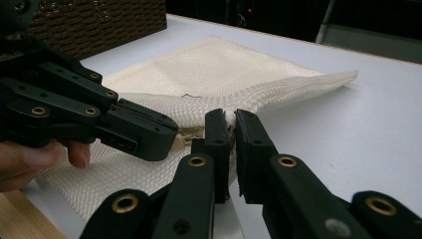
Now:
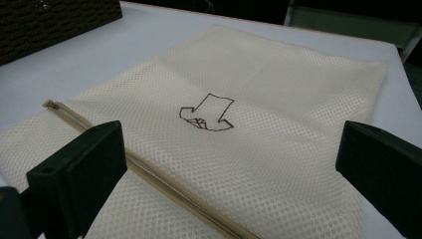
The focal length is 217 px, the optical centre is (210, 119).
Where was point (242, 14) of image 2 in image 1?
[273, 29]
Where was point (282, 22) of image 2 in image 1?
[313, 39]
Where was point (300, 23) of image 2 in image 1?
[332, 41]
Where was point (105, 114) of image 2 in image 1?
hidden
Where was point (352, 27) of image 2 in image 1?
[389, 48]
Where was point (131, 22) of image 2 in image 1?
[173, 32]
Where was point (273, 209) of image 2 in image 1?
hidden
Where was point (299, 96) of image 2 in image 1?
[333, 112]
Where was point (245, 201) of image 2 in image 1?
hidden
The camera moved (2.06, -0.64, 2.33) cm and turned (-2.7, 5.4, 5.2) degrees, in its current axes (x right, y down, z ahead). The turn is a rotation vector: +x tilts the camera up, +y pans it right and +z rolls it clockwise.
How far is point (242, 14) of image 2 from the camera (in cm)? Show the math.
Match in image 1: (273, 29)
Lens distortion: small
With the camera's turn undone = (273, 29) rotated by (2.7, -5.4, -5.2) degrees = (244, 14)
Disparity in x = 244 - 242 = 2 px, too small to triangulate
Depth by eye ≈ 170.3 cm
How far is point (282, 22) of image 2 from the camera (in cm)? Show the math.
Match in image 1: (313, 39)
Lens distortion: small
With the camera's turn undone = (313, 39) rotated by (2.7, -5.4, -5.2) degrees = (283, 22)
Disparity in x = 283 - 282 = 1 px, too small to triangulate
Depth by eye ≈ 156.2 cm
